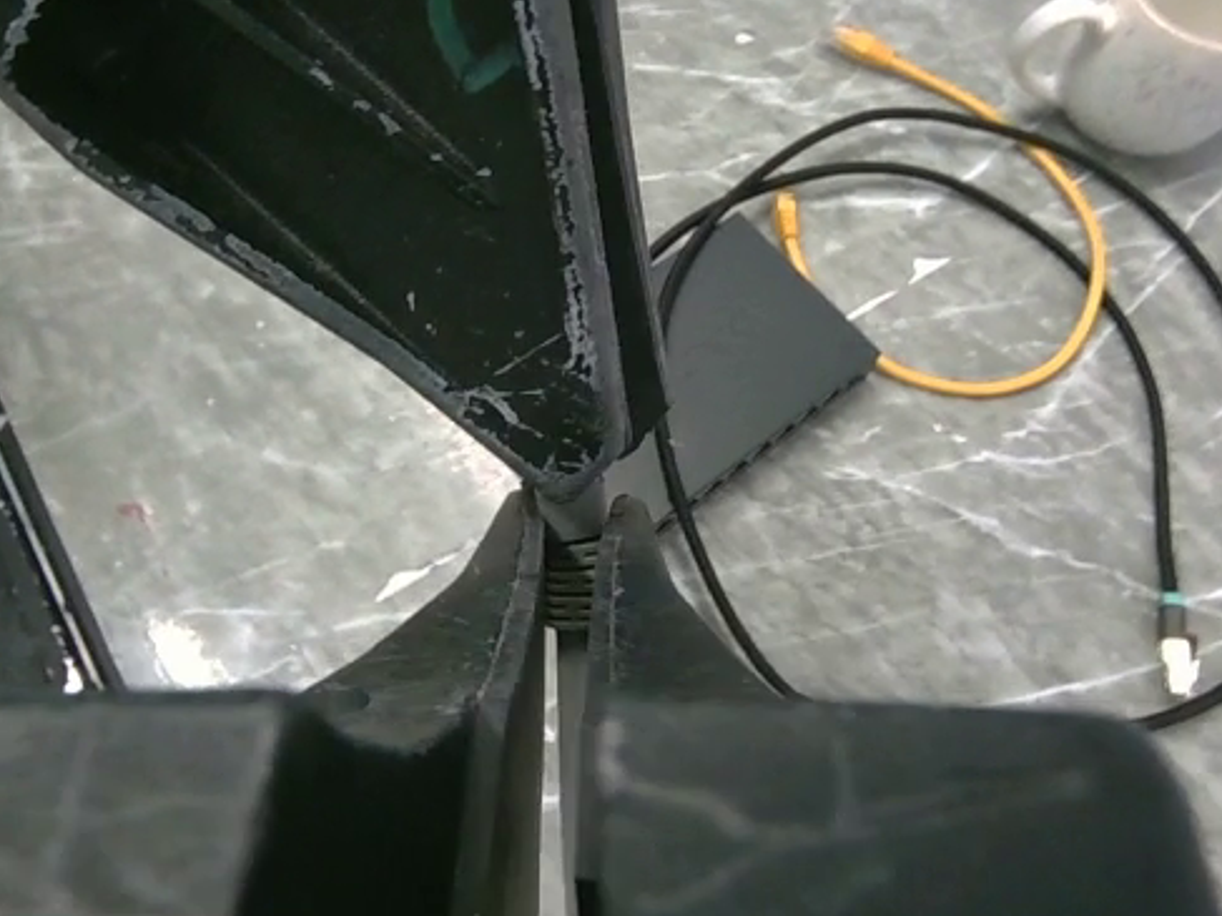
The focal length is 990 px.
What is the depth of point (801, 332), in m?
0.46
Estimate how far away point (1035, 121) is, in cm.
55.1
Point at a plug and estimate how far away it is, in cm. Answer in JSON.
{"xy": [1173, 673], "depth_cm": 41.1}
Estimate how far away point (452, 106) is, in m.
0.11
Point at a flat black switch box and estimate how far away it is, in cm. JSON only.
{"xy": [756, 332], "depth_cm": 45.5}
